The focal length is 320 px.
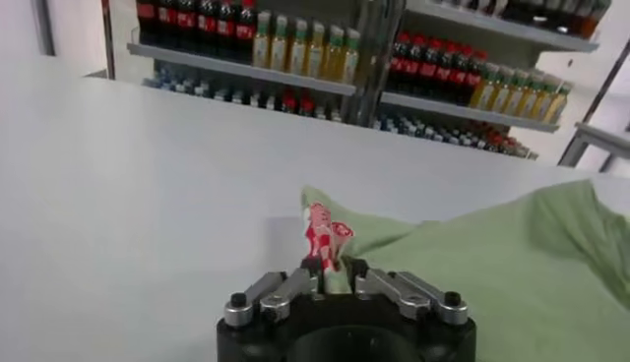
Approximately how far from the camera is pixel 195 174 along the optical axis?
33.7 cm

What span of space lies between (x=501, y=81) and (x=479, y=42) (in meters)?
0.34

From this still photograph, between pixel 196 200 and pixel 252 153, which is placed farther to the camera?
pixel 252 153

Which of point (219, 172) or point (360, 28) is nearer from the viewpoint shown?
point (219, 172)

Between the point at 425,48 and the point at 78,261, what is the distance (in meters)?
1.42

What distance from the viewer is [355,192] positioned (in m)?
0.38

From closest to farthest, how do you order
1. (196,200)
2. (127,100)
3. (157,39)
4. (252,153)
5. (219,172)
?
(196,200), (219,172), (252,153), (127,100), (157,39)

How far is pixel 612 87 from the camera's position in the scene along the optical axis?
2075mm

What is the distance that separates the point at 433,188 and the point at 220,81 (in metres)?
1.31

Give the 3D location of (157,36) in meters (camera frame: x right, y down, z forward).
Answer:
(-0.603, -0.549, 1.211)

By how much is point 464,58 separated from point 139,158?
138.2cm

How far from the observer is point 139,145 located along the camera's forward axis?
0.37 m

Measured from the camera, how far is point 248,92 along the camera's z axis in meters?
1.49

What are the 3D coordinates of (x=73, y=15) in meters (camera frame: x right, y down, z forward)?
(-1.320, -0.906, 1.737)

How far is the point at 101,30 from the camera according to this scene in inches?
70.24

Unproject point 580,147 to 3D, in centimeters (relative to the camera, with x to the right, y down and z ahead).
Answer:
(110.4, -14.8, 133.9)

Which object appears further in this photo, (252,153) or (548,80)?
(548,80)

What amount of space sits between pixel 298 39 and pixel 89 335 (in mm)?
1255

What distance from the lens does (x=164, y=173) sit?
327 mm

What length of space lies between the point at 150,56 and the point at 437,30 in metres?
1.29

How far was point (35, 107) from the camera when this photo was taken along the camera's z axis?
390mm

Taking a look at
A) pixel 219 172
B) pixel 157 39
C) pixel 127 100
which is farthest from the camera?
pixel 157 39

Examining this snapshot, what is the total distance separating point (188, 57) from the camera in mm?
1206
